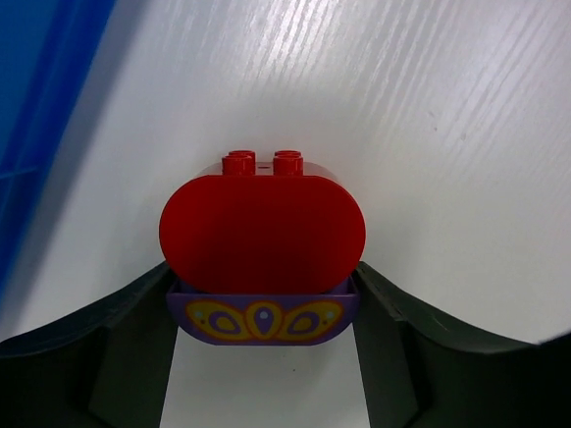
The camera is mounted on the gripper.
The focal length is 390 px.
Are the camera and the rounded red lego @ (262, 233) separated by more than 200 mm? no
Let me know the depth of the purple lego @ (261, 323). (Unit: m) 0.122 m
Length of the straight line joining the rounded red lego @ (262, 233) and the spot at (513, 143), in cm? 10.0 cm
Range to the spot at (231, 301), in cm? 11.8 cm
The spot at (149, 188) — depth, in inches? 5.7 in
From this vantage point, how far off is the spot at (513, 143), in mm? 142 mm
